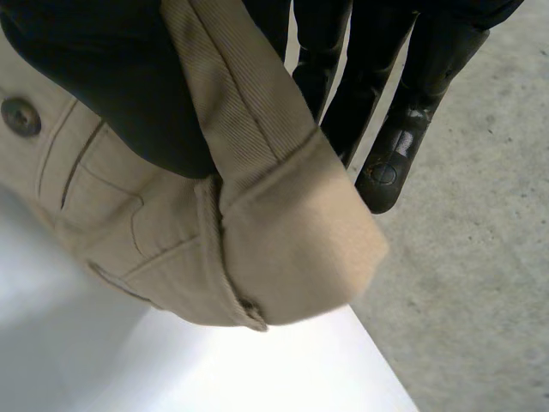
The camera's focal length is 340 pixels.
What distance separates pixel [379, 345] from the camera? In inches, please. 26.5 in.
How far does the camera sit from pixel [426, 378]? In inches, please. 25.4 in.
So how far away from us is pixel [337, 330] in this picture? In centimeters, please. 59.6 cm.
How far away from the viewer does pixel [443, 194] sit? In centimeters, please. 60.7 cm.
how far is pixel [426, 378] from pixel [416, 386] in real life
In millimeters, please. 27 mm.
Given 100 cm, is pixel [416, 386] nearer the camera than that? Yes.
